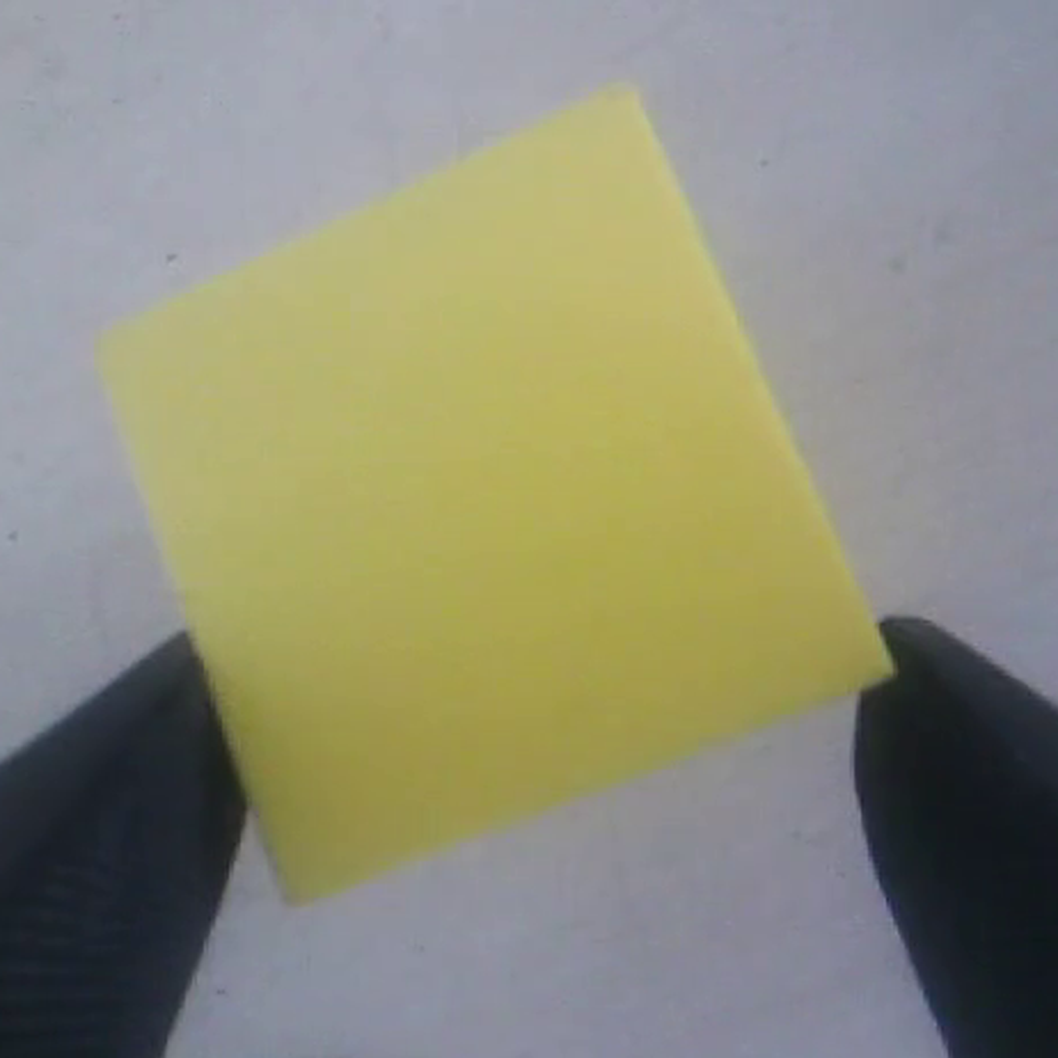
* **the paper real width (mm):** 61
* **the paper depth from viewpoint (mm):** 106
